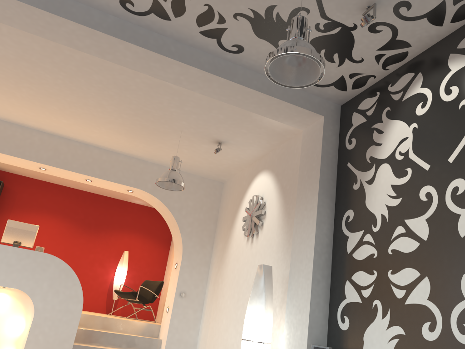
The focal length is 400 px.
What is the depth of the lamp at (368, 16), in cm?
297.0
